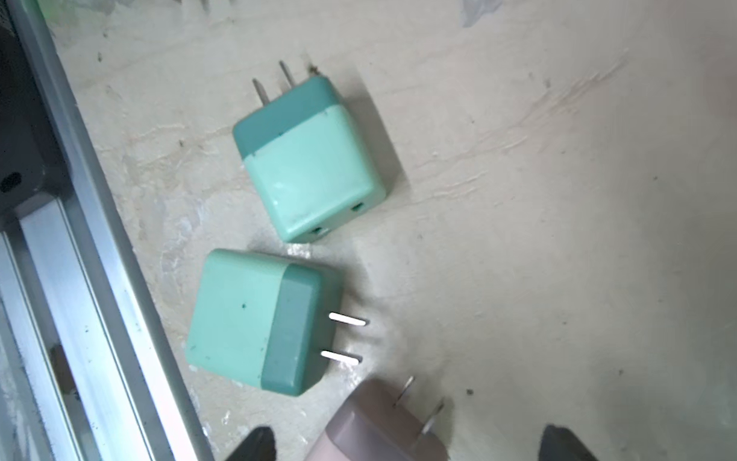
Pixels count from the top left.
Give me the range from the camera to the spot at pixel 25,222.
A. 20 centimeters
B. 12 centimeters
A.
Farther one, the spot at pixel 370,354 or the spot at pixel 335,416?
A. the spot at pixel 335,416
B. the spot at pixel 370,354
B.
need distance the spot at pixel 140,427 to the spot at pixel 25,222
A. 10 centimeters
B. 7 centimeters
A.
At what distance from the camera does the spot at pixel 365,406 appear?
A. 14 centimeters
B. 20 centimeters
A.
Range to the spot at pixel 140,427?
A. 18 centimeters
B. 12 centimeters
A.
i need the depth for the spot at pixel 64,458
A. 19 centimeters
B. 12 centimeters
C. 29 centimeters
A.
